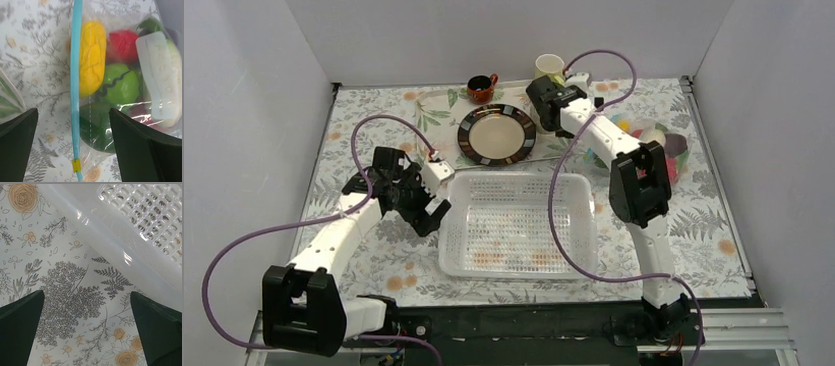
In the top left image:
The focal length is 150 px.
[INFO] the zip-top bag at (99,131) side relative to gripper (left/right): Right.
